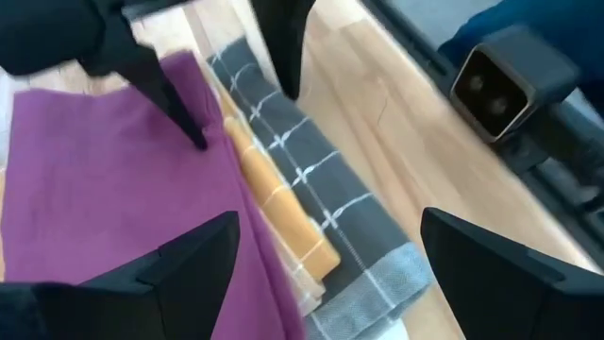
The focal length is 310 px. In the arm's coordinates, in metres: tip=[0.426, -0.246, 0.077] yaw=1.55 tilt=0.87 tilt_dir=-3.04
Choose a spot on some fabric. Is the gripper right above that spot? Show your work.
Fabric: at (380, 279)
Where the gripper would land: (339, 260)
Error right in the image: about 0.019 m
Error up in the image: about -0.011 m
Image right, in the arm's axes = (cos(yaw), sin(yaw)) = (cos(1.55), sin(1.55)) = (0.021, 1.000)
Image up, in the arm's axes = (-sin(yaw), cos(yaw)) = (-1.000, 0.021)
Move = error right * image right + error up * image up = 0.019 * (0.021, 1.000) + (-0.011) * (-1.000, 0.021) = (0.011, 0.019) m
Target = tip + move = (0.426, -0.246) + (0.011, 0.019) = (0.437, -0.227) m
Length of the move = sqrt(0.011^2 + 0.019^2) = 0.022 m
Lined up (within 0.02 m)? 0.022 >= 0.02, so no
